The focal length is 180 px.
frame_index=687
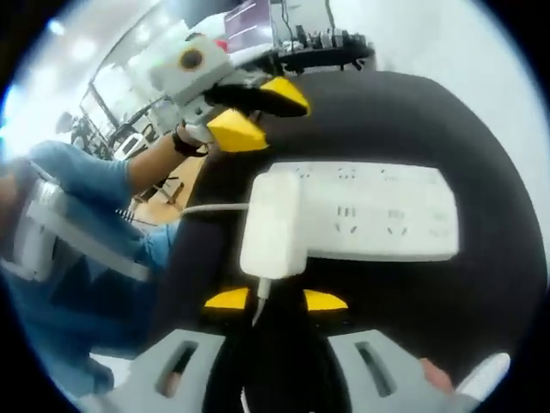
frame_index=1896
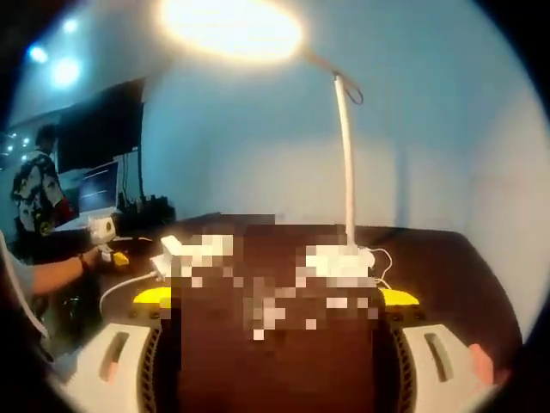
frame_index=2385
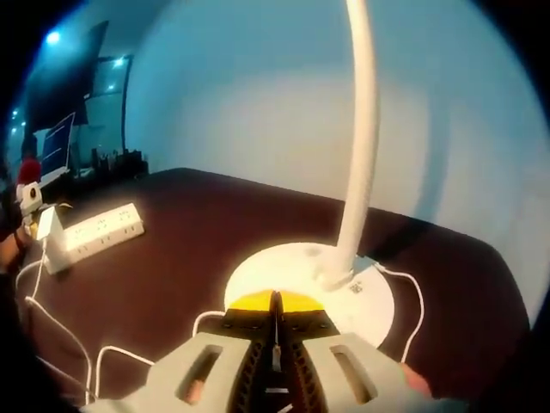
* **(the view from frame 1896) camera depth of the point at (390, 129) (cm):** 45.2
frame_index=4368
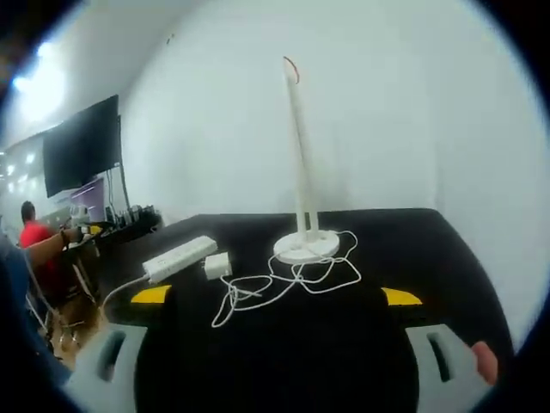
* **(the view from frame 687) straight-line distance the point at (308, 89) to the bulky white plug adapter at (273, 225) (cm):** 43.2
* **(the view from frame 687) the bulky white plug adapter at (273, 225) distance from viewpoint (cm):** 10.6
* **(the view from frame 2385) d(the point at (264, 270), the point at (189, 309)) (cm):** 7.8
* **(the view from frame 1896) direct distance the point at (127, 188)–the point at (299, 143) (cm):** 243.5
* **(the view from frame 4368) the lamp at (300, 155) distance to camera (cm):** 35.6
